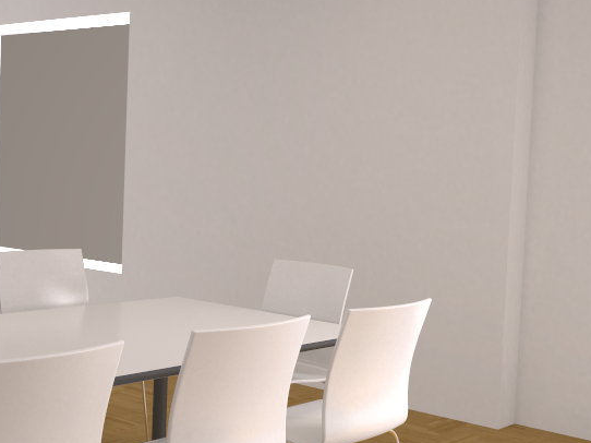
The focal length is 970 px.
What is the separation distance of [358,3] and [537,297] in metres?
2.04

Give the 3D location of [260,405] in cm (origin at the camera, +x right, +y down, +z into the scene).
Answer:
(-10, 54, 284)

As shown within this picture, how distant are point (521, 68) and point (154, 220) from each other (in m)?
3.04

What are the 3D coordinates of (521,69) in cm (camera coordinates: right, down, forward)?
(121, -81, 512)

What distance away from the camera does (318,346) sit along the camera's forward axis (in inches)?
142

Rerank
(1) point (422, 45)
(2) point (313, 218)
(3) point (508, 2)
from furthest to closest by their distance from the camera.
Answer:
1. (2) point (313, 218)
2. (1) point (422, 45)
3. (3) point (508, 2)

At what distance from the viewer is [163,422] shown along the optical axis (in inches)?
151

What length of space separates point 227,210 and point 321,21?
4.68 ft

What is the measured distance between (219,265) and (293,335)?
149 inches

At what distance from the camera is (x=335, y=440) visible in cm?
315

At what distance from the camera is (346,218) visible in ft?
19.2

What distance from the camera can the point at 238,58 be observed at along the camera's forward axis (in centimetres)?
645

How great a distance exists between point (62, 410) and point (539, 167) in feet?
11.6

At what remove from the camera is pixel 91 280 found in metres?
7.52

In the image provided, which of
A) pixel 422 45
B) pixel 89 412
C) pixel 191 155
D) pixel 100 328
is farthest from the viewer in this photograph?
pixel 191 155

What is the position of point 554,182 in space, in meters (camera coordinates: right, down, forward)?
(1.40, -0.21, 5.15)

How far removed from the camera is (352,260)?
5837 millimetres

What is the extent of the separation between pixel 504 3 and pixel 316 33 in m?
1.31

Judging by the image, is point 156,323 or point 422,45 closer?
point 156,323

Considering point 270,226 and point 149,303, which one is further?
point 270,226

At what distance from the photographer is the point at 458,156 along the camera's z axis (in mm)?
5334

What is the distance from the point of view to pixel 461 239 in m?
5.33
